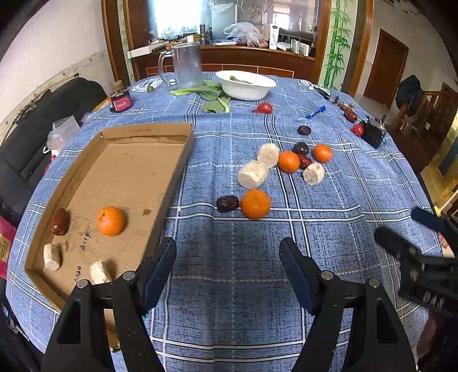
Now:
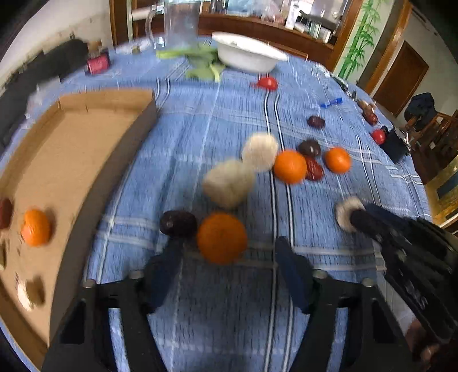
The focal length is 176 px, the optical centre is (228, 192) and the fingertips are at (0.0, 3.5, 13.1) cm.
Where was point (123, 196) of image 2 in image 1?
[184, 192]
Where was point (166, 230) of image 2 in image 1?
[221, 207]
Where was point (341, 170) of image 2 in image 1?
[325, 159]
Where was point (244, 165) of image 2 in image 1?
[260, 162]
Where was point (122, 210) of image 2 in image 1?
[185, 200]
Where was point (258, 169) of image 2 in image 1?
[269, 165]
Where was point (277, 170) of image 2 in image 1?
[280, 165]
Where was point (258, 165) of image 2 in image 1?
[269, 163]
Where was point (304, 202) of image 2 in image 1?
[302, 182]
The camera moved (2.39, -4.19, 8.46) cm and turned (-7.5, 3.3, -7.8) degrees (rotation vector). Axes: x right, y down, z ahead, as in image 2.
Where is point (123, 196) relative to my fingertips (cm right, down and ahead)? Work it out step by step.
In image 1: (184, 192)
Lens distortion: too large to triangulate
Depth by eye ≈ 13.2 cm
Right of the camera ≈ -9.0 cm
Down from the camera ≈ 0.4 cm
From the fingertips = (right, down, depth) − fingertips = (-9.0, 0.4, 13.2) − (0.0, 3.5, 13.1) = (-9.0, -3.1, 0.1) cm
Between the fingers? no
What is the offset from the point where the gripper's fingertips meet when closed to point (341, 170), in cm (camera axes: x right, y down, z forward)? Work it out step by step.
In image 1: (325, 159)
Lens distortion: large, but it mostly cancels out here
Without the rotation = (325, 159) rotated by (7.5, -3.3, 7.8) degrees = (320, 149)
Parallax in x = 320 − 341 = -21 px
Pixels from centre = 320 − 228 = 92 px
Depth = (focal length × move right − pixels from centre × move ahead) / parallax = (176 × 2.39 − 92 × 8.46) / (-21) = (420.64 − 778.32) / (-21) = -357.68 / (-21) = 17.0 cm
Right of the camera ≈ 12.9 cm
Down from the camera ≈ -2.5 cm
From the fingertips = (right, down, depth) − fingertips = (12.9, -2.5, 17.0) − (0.0, 3.5, 13.1) = (12.9, -6.0, 3.9) cm
Between the fingers? no
